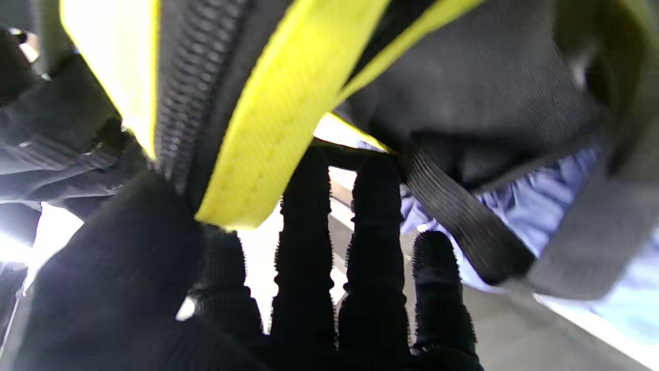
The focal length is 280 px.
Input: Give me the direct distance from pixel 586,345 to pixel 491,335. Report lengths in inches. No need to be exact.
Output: 4 in
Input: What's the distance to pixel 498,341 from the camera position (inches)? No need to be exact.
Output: 15 in
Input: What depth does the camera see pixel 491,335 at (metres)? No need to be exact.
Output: 0.39 m
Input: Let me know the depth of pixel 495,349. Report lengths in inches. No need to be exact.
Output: 15 in
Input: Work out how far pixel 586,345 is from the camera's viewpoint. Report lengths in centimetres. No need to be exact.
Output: 34 cm
